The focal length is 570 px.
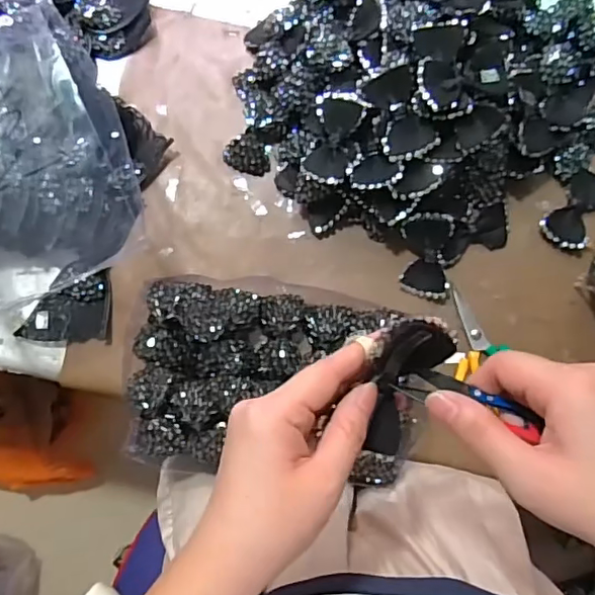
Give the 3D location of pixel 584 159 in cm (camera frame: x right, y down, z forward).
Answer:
(32.4, -15.5, 66.7)

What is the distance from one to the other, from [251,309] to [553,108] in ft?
1.295

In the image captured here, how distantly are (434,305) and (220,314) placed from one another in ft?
0.804

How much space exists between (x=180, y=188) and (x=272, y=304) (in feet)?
0.588

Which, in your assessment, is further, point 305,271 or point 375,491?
point 305,271

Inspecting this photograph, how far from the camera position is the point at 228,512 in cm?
26.8

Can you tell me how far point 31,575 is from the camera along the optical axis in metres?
1.259

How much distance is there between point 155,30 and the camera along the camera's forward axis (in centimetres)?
67.9

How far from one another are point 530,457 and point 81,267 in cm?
53.0

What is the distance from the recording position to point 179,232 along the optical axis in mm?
660

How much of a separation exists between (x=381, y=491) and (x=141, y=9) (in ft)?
1.994

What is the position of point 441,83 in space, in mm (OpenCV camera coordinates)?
(138, -206, 564)

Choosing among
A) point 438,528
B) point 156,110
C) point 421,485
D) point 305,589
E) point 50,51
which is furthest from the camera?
point 156,110

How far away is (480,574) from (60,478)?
1.048 m

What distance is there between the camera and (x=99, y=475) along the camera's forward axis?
4.612 feet

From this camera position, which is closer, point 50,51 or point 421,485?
point 421,485

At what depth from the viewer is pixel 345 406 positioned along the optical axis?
295mm

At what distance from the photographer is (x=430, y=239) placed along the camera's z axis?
0.636m

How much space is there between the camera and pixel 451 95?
1.871 feet

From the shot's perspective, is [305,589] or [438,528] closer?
[305,589]

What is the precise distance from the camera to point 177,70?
2.228ft

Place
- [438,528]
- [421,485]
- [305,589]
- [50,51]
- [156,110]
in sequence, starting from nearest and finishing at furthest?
[305,589], [438,528], [421,485], [50,51], [156,110]

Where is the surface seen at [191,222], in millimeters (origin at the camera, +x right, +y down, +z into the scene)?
(-125, -87, 663)
